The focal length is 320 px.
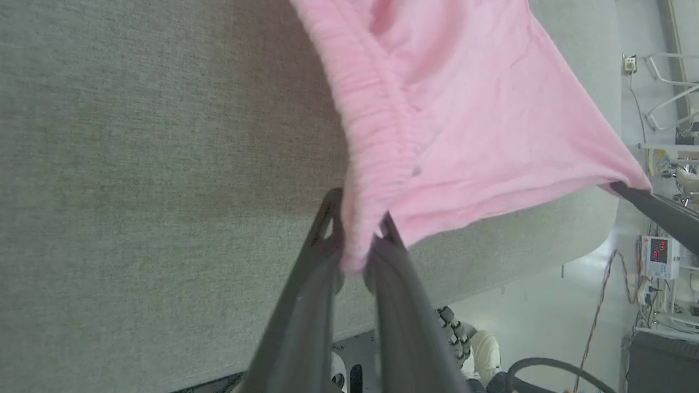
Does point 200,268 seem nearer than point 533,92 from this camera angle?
Yes

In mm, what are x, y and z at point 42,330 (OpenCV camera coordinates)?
(-121, 53, 120)

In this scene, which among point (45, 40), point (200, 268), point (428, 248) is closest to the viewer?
point (45, 40)

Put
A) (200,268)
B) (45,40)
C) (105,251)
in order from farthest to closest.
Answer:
(200,268)
(105,251)
(45,40)

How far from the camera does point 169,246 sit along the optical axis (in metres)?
0.142

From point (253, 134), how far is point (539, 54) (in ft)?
0.887

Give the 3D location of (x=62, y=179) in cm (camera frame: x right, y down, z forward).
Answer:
(-10.8, -0.6, 11.4)

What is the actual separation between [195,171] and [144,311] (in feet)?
0.219

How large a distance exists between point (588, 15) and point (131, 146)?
1.760ft

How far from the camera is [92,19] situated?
0.109 m

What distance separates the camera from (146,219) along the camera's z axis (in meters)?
0.134

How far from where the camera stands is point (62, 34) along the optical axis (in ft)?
0.344

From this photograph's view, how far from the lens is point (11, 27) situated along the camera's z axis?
96 millimetres

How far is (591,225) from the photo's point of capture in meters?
0.460

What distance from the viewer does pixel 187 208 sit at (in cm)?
14.3

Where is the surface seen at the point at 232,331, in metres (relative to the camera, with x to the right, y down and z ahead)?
(-0.060, 0.069, 0.164)

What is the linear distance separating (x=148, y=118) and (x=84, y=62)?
0.029m

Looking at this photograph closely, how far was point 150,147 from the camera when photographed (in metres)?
0.129

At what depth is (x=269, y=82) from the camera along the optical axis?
153 millimetres

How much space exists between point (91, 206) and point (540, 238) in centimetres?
40.4

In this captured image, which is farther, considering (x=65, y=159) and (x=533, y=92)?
(x=533, y=92)

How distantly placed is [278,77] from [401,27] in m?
0.082

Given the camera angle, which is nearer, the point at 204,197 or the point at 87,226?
the point at 87,226
